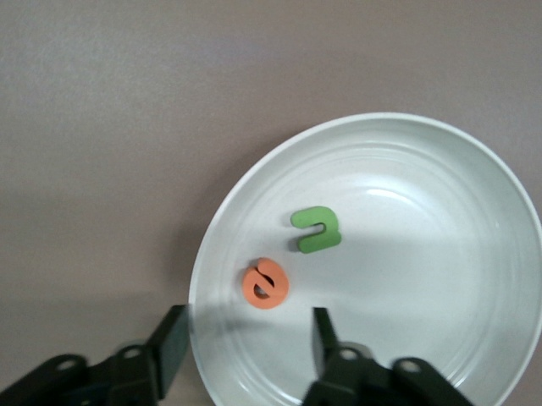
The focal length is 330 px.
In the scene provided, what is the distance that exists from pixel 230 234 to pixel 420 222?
0.358 ft

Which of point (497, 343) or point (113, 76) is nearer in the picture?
point (113, 76)

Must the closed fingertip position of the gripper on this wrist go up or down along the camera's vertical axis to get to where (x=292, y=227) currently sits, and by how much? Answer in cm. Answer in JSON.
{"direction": "up", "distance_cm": 4.7}

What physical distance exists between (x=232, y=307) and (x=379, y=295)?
86 millimetres

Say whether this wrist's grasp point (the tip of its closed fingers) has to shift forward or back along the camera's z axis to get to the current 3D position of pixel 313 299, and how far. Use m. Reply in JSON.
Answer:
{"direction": "forward", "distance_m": 0.023}

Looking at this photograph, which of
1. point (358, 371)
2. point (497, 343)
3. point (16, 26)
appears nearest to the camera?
point (358, 371)

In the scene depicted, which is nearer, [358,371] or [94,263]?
[358,371]

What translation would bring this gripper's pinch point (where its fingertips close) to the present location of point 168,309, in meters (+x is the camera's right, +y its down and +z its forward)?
(-0.048, 0.000, 0.020)

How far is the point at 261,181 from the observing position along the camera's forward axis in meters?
0.164

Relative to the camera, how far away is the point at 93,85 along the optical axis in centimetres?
16.7

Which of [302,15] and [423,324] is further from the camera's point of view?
[423,324]

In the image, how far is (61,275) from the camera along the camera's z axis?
17.5 cm

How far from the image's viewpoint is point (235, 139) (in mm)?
179

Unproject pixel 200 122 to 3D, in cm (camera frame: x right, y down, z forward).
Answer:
(-3.9, -4.4, 17.5)

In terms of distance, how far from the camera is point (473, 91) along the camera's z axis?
0.632 ft

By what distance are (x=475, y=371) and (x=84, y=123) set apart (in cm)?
26.5

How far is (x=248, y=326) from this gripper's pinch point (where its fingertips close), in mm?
21

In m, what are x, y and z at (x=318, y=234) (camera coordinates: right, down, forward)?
(0.025, 0.017, 0.181)

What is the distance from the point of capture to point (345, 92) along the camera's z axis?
7.22 inches

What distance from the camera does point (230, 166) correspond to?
7.07 inches

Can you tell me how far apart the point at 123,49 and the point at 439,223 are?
0.197m

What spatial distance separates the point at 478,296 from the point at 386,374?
12.3cm

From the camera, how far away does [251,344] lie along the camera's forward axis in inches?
7.26

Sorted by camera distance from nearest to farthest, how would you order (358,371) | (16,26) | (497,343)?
(358,371), (16,26), (497,343)

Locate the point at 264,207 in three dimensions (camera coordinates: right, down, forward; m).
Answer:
(-0.005, 0.002, 0.174)

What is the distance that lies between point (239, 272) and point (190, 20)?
135 millimetres

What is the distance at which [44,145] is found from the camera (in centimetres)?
16.7
